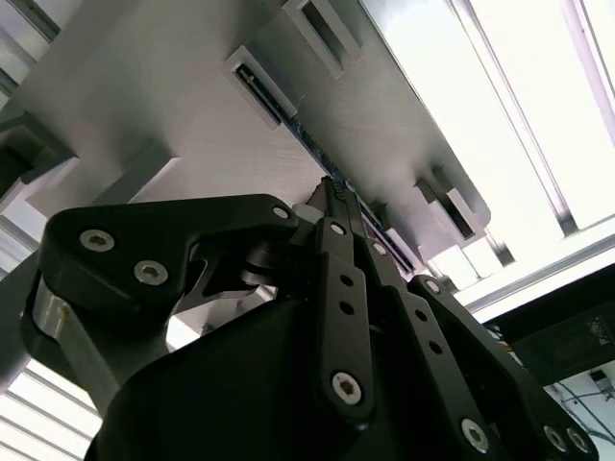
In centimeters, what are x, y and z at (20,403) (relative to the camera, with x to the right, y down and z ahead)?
(-25.5, 15.8, 33.6)

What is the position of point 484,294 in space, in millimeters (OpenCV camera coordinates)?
(120, 45, 255)

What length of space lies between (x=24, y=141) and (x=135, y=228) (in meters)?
0.158

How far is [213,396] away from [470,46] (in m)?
0.187

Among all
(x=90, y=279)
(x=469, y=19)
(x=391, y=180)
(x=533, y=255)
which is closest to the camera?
(x=90, y=279)

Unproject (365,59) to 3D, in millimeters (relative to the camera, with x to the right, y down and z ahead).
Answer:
(28, -79, 177)

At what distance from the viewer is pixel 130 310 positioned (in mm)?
70

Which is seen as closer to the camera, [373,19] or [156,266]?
[156,266]

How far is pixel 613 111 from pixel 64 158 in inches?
11.21

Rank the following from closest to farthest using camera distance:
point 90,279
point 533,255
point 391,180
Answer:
point 90,279, point 391,180, point 533,255

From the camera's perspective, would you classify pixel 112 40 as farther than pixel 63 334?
Yes

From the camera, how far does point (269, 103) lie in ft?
0.536

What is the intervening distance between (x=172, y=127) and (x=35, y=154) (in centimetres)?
7.4

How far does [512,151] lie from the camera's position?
0.665ft

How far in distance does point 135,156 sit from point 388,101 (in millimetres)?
136

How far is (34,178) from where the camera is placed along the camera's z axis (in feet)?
0.581

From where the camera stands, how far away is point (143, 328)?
7.5 cm

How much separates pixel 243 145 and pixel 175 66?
49 millimetres

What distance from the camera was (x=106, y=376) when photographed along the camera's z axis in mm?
68

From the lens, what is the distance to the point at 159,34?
0.174 metres

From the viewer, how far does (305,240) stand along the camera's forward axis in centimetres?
11.9

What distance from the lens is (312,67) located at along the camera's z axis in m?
0.179

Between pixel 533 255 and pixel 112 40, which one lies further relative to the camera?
pixel 533 255
